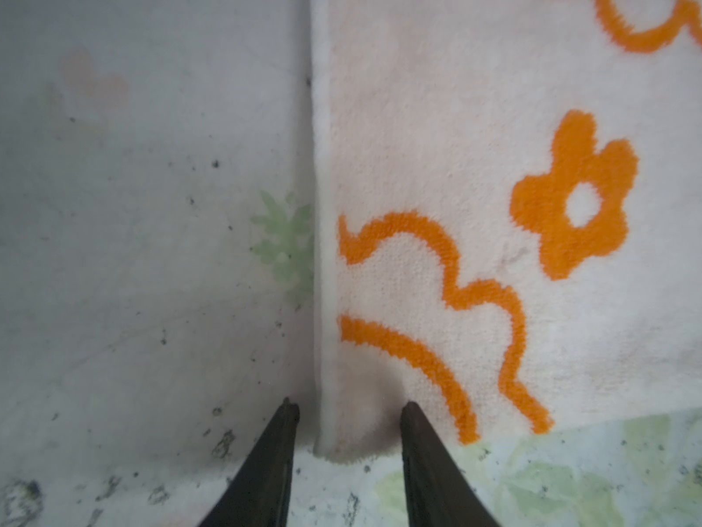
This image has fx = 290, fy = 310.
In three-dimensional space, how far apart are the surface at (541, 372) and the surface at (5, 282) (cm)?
Looks like 16.4 centimetres.
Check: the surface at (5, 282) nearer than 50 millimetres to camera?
Nope
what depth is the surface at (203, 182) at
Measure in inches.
It's about 3.3 inches away.
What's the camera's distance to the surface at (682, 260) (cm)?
I'd estimate 10.5 centimetres.
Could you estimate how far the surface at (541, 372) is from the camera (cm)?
It's 10.4 centimetres away.
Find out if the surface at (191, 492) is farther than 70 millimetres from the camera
Yep
